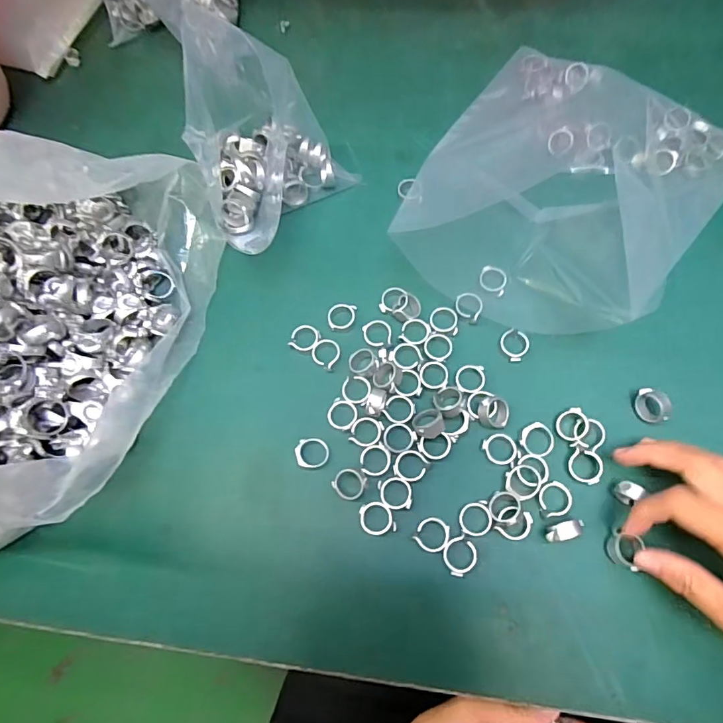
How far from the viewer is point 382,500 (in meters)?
0.308

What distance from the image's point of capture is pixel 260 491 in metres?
0.328

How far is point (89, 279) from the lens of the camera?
36.9cm

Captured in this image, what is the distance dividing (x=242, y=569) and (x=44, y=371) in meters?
0.193

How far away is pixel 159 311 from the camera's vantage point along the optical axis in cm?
37.0

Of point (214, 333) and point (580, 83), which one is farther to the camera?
point (580, 83)

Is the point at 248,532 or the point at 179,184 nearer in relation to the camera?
the point at 248,532

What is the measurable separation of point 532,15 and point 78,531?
60.4cm

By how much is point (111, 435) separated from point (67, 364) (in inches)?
2.72

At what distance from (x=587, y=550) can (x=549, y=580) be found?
31 millimetres

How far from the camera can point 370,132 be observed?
1.442 feet

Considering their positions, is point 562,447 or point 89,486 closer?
point 89,486

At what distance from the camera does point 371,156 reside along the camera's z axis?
0.428 meters

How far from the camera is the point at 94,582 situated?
32.1 centimetres

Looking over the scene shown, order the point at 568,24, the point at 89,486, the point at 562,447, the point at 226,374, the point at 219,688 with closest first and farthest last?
the point at 89,486 → the point at 562,447 → the point at 226,374 → the point at 568,24 → the point at 219,688

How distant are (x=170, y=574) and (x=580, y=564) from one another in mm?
267

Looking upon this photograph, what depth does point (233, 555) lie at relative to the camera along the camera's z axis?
316mm

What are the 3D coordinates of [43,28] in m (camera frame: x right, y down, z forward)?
(-0.310, -0.325, 0.491)

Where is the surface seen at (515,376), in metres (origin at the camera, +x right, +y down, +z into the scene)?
(0.112, 0.011, 0.336)

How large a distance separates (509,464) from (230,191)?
0.955 ft

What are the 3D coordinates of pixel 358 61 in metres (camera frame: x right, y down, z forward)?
(-0.002, -0.290, 0.472)

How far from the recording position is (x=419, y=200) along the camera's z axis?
319 millimetres

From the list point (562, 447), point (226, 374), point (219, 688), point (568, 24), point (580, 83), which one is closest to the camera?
point (562, 447)
